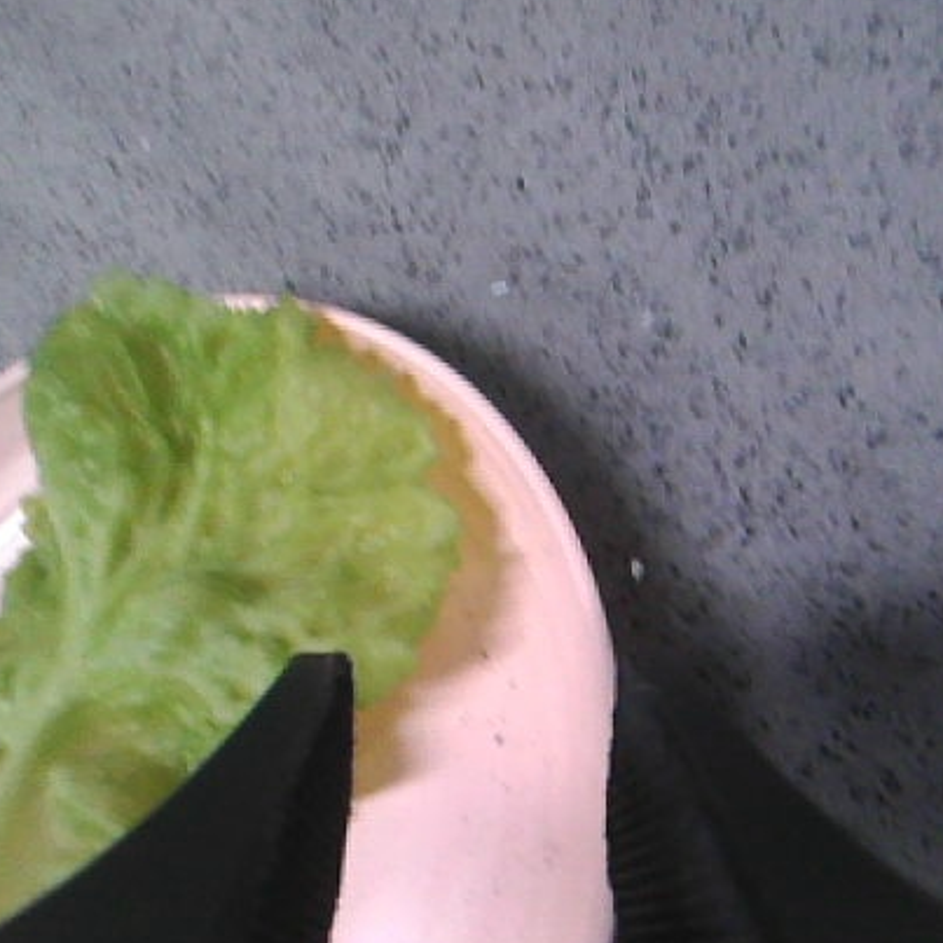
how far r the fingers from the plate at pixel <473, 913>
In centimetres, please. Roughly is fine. 9
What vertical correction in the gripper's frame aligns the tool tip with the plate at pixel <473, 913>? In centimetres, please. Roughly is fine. 7 down
